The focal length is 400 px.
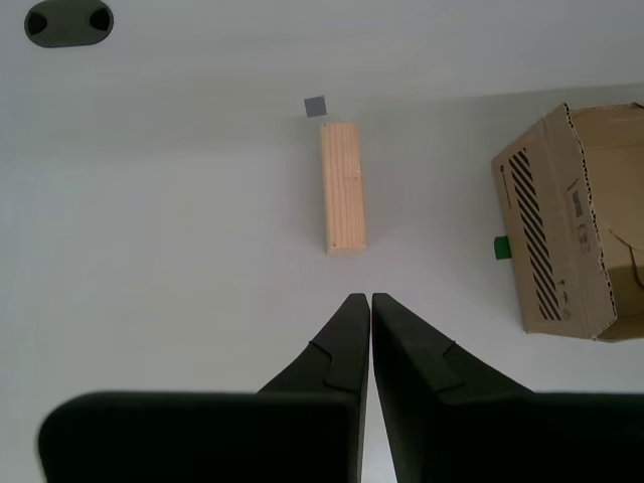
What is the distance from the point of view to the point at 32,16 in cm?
46.1

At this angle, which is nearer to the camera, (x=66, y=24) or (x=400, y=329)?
(x=400, y=329)

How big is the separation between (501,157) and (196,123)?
13.37 inches

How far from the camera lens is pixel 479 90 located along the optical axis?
46.3 centimetres

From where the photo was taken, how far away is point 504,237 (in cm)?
43.9

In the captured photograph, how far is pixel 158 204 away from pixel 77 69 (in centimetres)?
18.9

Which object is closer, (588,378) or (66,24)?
(588,378)

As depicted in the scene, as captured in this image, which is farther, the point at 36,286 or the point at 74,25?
the point at 74,25

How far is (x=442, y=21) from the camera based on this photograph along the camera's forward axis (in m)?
0.474

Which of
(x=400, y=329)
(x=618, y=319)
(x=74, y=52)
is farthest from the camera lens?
(x=74, y=52)

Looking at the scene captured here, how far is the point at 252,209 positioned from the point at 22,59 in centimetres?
31.9

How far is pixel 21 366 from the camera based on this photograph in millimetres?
409

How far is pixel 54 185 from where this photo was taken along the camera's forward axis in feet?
1.429

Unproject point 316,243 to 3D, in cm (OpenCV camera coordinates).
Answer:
(-1.4, -0.1, 43.4)

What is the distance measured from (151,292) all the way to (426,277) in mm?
296

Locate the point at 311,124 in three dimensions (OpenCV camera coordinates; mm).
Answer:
(-20, -136, 452)

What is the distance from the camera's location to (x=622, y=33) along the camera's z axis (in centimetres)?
47.7

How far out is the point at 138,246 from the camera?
1.407 feet

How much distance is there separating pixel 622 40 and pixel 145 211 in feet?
1.956

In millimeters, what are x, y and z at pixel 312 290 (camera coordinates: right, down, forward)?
(-18, 50, 427)

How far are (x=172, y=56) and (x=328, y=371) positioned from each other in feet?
1.631

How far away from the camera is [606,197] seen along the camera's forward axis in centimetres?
44.5

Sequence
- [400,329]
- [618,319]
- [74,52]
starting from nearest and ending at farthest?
[400,329] < [618,319] < [74,52]
